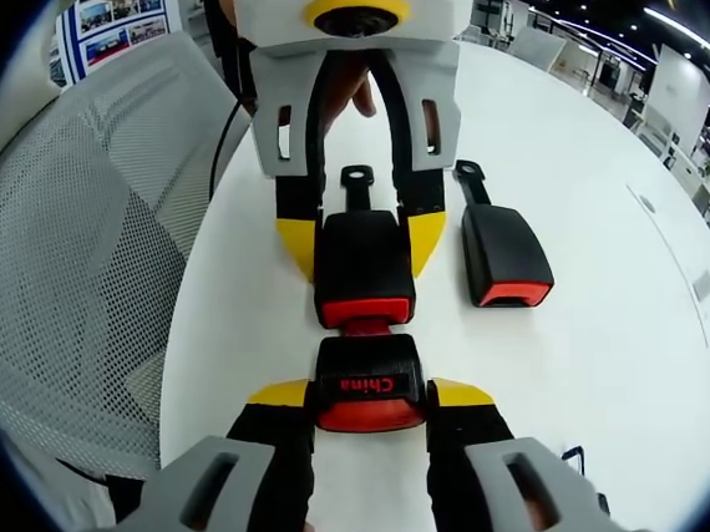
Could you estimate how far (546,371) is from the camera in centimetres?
12.4

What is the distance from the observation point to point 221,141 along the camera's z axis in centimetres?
26.8

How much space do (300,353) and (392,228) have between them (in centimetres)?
8.9

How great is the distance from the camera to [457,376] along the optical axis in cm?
12.9

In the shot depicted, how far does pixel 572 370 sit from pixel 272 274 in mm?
216

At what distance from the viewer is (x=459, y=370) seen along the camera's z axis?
131mm

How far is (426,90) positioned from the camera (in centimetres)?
9.7

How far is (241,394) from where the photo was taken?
12.6 cm

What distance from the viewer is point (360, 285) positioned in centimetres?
12.9

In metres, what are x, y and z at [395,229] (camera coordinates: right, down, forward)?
(0.023, -0.021, 0.151)

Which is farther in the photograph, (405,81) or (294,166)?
(294,166)

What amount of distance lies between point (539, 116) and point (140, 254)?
2.026ft

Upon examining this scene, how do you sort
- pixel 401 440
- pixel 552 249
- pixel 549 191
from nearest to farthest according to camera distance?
pixel 401 440 < pixel 552 249 < pixel 549 191

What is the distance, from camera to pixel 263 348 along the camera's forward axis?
0.143 metres

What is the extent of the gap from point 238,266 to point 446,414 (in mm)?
162

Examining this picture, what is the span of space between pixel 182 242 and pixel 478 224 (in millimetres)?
242

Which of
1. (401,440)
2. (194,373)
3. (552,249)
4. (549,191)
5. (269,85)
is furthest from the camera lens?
(549,191)

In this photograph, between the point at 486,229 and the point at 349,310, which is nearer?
the point at 349,310

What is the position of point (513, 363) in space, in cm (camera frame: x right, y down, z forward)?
(9.5, 5.8, 13.0)

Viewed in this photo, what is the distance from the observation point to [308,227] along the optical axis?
13.4cm

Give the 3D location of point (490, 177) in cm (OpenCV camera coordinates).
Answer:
(13.5, -9.0, 23.0)

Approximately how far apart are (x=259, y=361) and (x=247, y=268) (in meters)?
0.069
